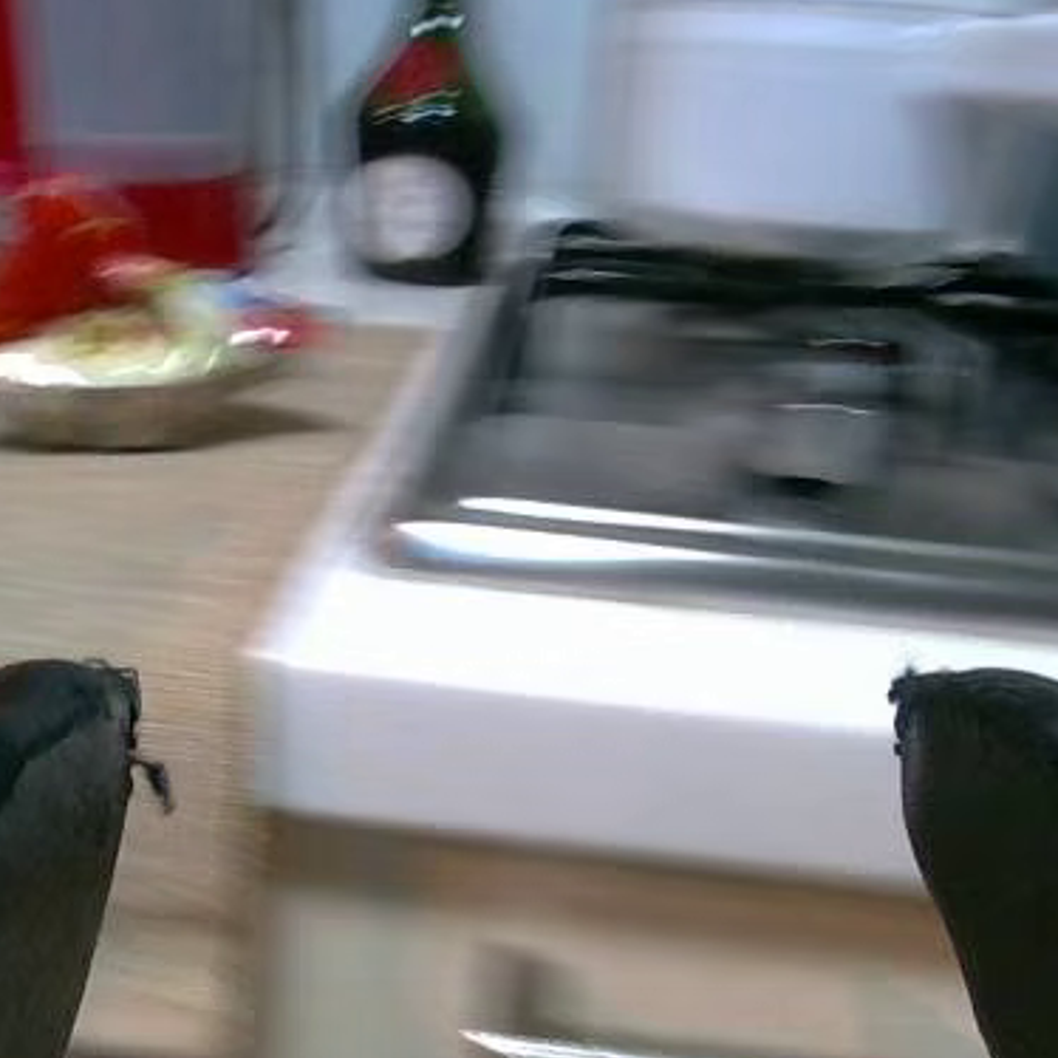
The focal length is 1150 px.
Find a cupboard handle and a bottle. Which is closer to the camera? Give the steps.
Cupboard handle: at (533, 1042), depth ~ 24.2 cm
Bottle: at (425, 123), depth ~ 59.7 cm
Compare the depths: 24.2 < 59.7
Closer to the camera: cupboard handle
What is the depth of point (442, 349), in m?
0.489
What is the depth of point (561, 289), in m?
0.512
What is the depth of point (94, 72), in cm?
51.8
